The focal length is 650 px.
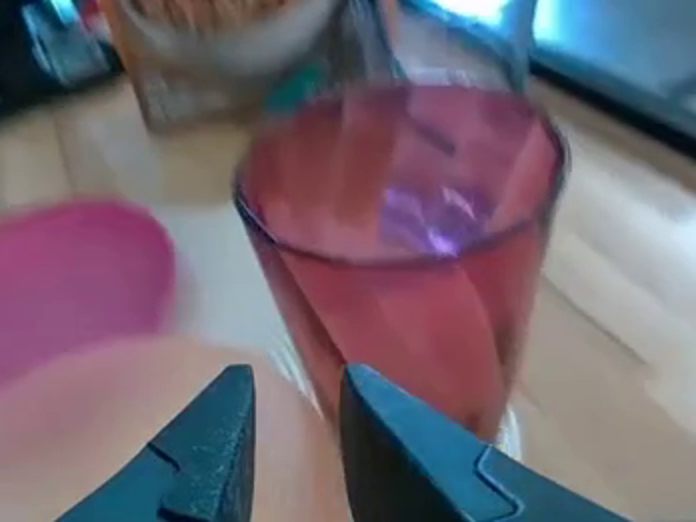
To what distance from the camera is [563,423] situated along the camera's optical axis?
30.1cm

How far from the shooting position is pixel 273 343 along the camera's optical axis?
1.154 feet

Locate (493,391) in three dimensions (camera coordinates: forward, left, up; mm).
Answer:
(219, -46, -43)

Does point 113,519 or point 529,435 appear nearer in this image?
point 113,519

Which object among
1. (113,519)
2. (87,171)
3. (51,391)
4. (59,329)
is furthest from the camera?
(87,171)

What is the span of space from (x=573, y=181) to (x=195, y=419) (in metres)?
0.383

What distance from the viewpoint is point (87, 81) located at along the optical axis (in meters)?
0.644

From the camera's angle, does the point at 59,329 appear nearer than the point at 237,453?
No

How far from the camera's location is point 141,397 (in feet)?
0.888

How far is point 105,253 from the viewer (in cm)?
41.4

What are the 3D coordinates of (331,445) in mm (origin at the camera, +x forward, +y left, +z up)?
(234, 7, -67)

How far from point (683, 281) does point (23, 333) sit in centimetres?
37.1

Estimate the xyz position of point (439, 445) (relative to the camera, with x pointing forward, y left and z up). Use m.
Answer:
(0.078, -0.010, -0.022)

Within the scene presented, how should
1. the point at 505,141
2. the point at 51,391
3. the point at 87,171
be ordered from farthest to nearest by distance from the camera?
the point at 87,171, the point at 51,391, the point at 505,141

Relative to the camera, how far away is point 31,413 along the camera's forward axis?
261 mm

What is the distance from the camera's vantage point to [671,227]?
38.4 centimetres

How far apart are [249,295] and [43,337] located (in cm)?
13.0

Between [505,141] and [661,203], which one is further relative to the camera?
[661,203]

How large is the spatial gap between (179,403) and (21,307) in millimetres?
190

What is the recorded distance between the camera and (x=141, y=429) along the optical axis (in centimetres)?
27.0

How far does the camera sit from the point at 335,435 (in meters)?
0.236

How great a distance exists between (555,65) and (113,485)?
1.699 ft

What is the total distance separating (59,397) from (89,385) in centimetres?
1.4
